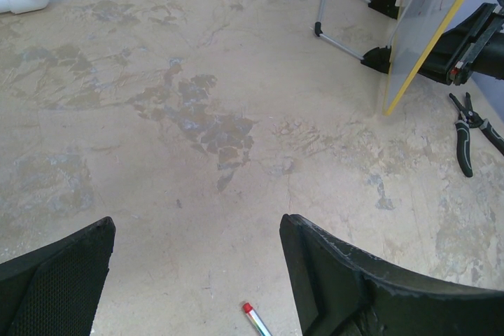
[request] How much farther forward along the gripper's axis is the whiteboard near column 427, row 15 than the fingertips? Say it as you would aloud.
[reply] Thirty-two centimetres
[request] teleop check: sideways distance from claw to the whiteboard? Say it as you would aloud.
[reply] Twenty-eight centimetres right
